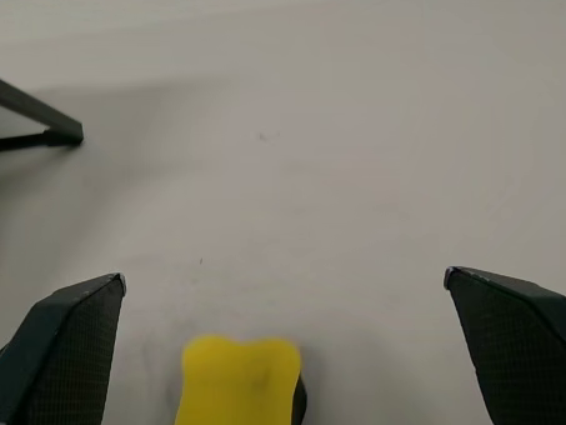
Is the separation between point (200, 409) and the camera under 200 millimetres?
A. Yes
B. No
A.
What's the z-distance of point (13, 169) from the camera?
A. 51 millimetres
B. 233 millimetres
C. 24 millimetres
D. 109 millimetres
B.
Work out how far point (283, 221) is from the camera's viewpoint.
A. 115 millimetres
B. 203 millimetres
B.
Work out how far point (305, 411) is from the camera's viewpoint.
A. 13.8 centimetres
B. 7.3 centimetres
A.
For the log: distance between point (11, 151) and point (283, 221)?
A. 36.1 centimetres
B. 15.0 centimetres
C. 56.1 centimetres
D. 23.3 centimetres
B.
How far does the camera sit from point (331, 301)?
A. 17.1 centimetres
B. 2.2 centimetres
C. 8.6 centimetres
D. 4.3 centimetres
A.
